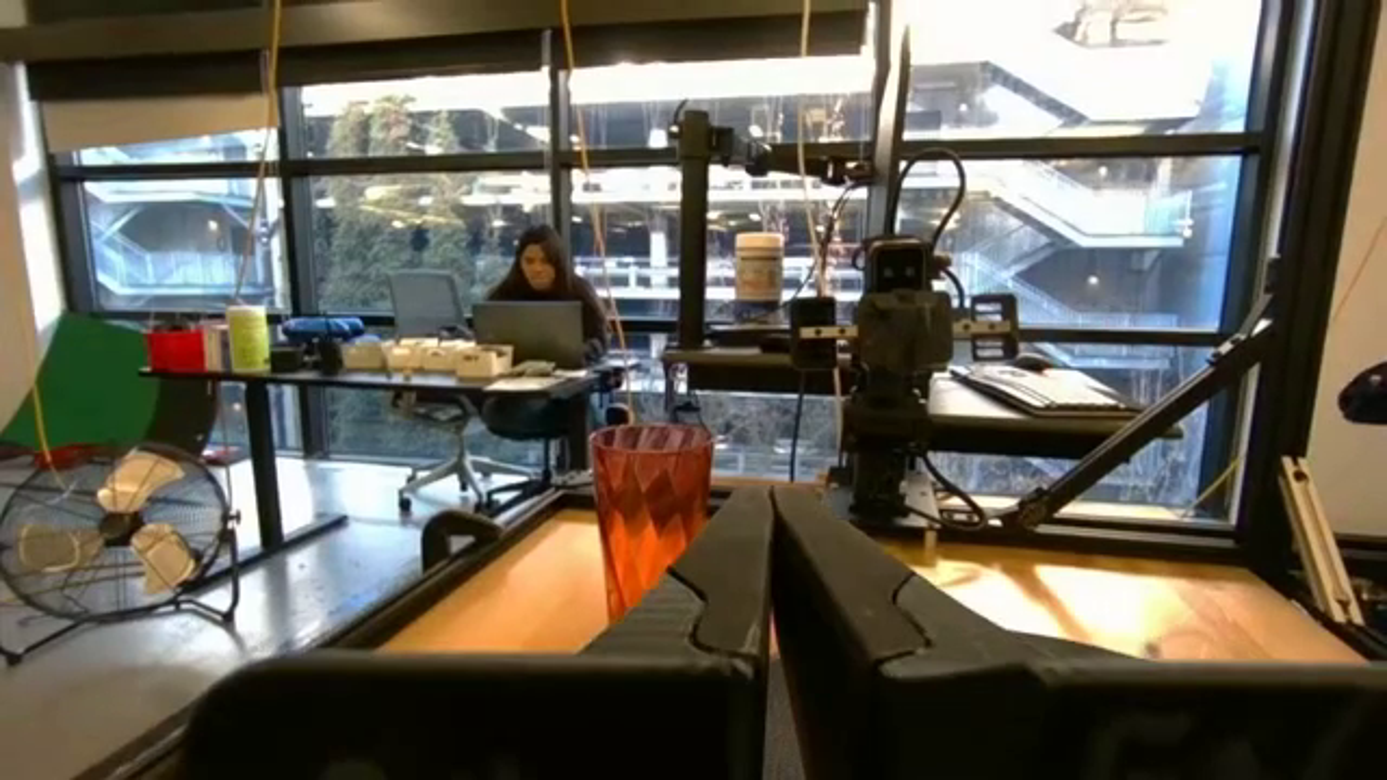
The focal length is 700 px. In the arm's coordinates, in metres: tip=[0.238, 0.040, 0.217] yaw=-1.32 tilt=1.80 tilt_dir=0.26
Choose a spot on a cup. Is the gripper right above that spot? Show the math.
Cup: pixel (653, 510)
Spot straight below the gripper: below the image
Gap right in the image ≈ -0.040 m
Gap up in the image ≈ 0.368 m
Image right, in the arm's axes = (cos(yaw), sin(yaw)) = (cos(-1.32), sin(-1.32)) = (0.248, -0.969)
Image up, in the arm's axes = (-sin(yaw), cos(yaw)) = (0.969, 0.248)
Move = gap right * image right + gap up * image up = -0.040 * (0.248, -0.969) + 0.368 * (0.969, 0.248) = (0.347, 0.130) m
Goal = tip + move = (0.238, 0.040) + (0.347, 0.130) = (0.585, 0.170) m
Distance to move = sqrt(0.347^2 + 0.130^2) = 0.371 m
Lined up (within 0.02 m)? 0.371 >= 0.02, so no
